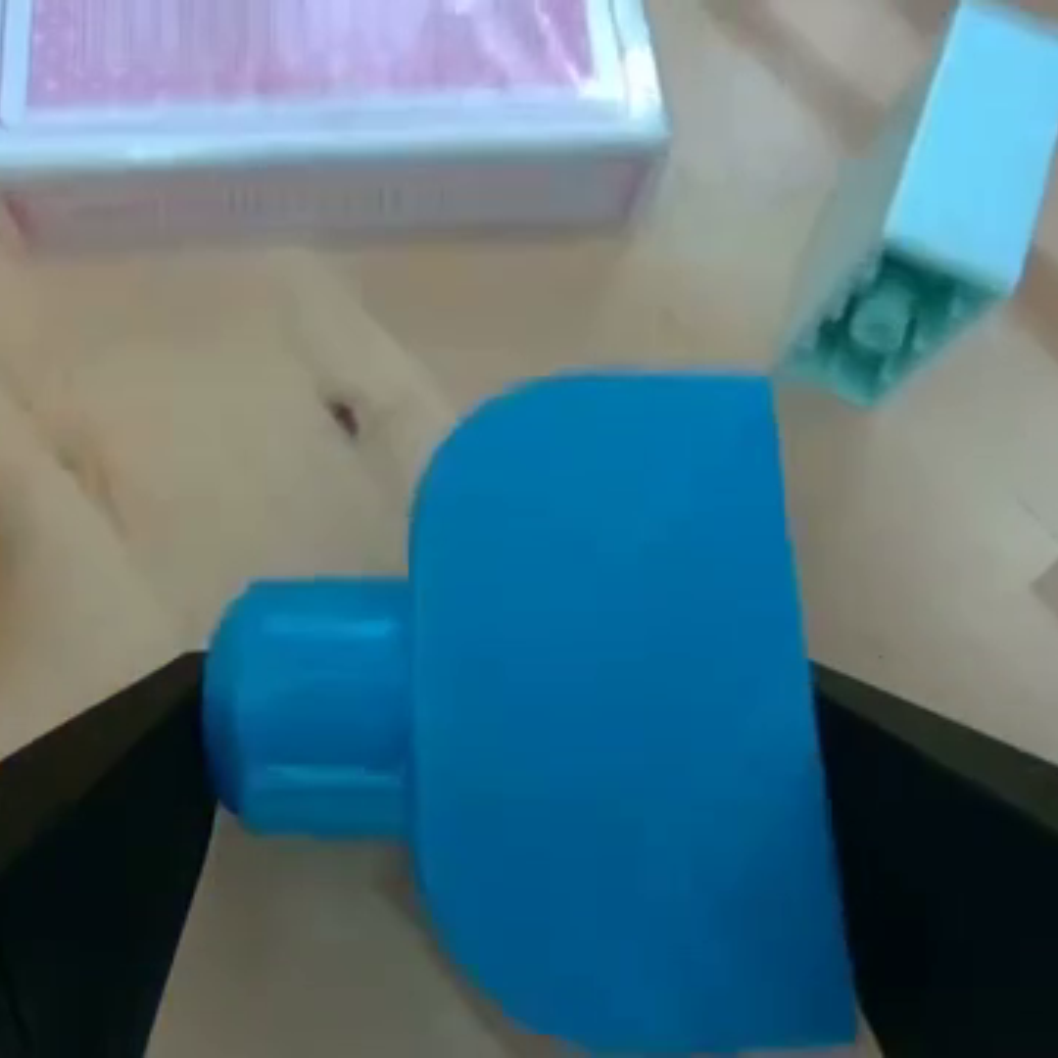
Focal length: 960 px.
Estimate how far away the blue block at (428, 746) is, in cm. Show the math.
Actual size ≈ 5.6 cm
Edge pixels: (219, 774), (813, 695)
Size in the image = √((813 − 219)² + (774 − 695)²) = 599 px
Distance from the camera = focal length × actual size ÷ size in the image = 960 × 5.6 ÷ 599 = 9.0 cm
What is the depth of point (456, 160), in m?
0.124
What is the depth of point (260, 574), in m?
0.122
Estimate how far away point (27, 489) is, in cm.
12.4
